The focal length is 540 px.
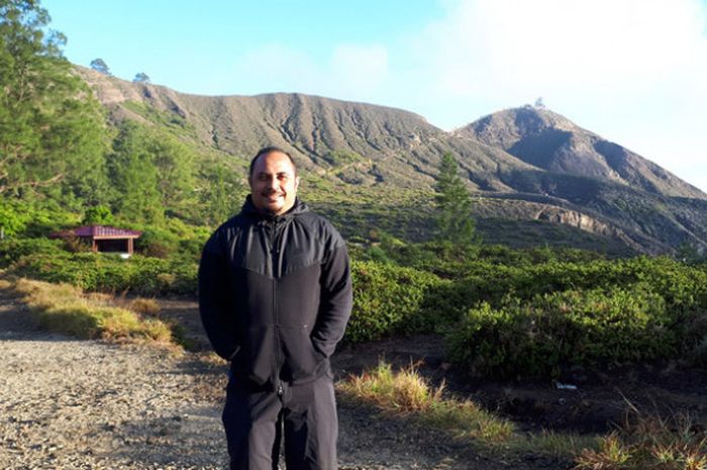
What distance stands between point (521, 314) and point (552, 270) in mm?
2736

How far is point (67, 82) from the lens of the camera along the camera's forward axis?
31094 millimetres

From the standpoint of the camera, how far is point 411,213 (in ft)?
197

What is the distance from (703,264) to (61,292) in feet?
44.4

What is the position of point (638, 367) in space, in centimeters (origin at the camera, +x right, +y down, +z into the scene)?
(298, 138, 562)

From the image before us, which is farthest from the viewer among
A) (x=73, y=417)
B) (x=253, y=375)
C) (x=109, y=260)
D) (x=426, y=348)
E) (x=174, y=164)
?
(x=174, y=164)

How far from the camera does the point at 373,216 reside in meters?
57.2

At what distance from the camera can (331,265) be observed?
8.23 ft

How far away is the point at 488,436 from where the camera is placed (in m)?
4.22

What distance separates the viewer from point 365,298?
8.25 metres

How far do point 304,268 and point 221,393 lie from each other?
3.84 meters

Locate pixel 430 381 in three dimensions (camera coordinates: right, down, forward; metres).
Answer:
(0.85, 1.60, 5.88)

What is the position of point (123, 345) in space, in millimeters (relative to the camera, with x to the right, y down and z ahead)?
(-3501, 1678, 8195)

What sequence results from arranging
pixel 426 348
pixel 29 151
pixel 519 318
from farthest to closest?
1. pixel 29 151
2. pixel 426 348
3. pixel 519 318

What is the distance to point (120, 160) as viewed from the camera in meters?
53.8

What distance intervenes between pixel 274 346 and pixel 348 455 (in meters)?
2.14

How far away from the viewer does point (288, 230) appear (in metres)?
2.50

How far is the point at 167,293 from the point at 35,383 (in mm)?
7547

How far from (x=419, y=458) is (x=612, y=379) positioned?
260cm

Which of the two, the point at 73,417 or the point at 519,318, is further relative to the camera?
the point at 519,318

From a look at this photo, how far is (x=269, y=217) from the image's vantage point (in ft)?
8.24

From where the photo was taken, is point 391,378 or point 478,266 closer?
point 391,378

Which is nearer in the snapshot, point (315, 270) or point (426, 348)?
point (315, 270)
